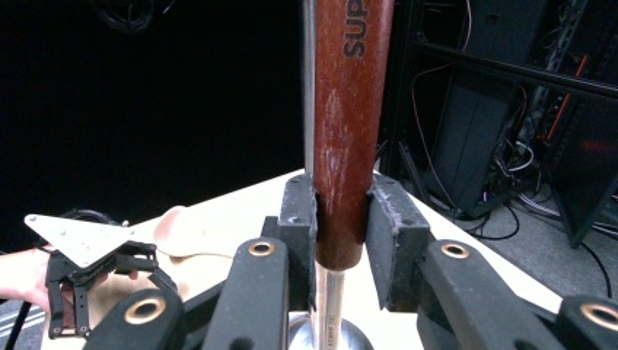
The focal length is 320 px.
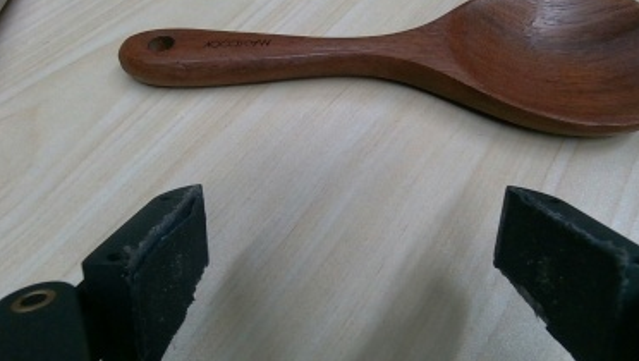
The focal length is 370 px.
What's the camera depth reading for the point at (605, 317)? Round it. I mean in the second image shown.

Around 6 centimeters.

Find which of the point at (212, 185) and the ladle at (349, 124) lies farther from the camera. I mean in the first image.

The point at (212, 185).

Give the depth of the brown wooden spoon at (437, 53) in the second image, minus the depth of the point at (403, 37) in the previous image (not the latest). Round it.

-113 centimeters.

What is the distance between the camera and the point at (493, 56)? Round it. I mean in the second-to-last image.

Around 112 centimeters.

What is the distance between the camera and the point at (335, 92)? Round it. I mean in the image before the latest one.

Around 8 centimeters.

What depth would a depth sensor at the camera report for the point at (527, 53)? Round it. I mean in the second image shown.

Around 15 centimeters.

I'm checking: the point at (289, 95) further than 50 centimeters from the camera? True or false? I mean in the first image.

True.

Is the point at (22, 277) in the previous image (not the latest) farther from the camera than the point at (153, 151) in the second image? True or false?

True.

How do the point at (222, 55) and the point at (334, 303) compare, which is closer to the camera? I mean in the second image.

The point at (334, 303).

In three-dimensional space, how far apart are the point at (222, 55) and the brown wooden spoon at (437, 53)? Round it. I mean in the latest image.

Around 8 centimeters.

